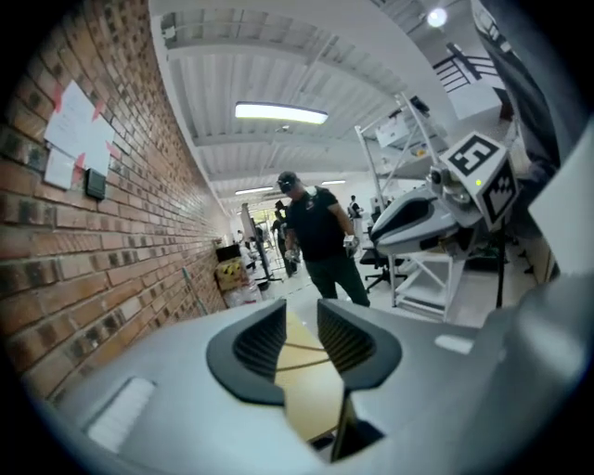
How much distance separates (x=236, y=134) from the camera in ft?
6.071

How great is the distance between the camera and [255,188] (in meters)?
3.776

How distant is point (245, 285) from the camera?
73.55 inches

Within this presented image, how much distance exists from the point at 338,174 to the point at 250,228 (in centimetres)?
284.3

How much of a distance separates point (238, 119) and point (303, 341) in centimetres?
243.3

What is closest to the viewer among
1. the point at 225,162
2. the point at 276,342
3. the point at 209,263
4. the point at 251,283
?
the point at 276,342

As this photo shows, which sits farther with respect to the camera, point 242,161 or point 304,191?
point 242,161

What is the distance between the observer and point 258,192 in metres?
3.880

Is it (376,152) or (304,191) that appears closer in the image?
(304,191)

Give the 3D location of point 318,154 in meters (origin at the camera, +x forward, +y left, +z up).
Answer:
(2.994, -0.480, 1.880)

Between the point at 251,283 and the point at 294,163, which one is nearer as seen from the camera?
the point at 251,283

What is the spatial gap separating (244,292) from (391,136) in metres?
2.456

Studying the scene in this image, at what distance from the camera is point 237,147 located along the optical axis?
2.093 meters

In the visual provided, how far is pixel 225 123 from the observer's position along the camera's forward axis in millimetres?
1533

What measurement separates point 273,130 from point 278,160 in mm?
964

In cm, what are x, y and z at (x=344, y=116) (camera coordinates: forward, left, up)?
(187.2, -78.1, 199.1)

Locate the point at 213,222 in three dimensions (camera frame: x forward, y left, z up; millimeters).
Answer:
(2459, 1625, 242)

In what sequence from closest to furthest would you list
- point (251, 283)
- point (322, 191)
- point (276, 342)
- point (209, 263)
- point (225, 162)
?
point (276, 342), point (322, 191), point (209, 263), point (251, 283), point (225, 162)

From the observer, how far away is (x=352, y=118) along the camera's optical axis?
192.2cm

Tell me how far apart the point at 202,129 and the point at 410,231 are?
8.132 ft

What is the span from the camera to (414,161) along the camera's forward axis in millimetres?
861

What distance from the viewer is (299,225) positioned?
1124mm

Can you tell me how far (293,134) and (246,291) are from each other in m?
2.775
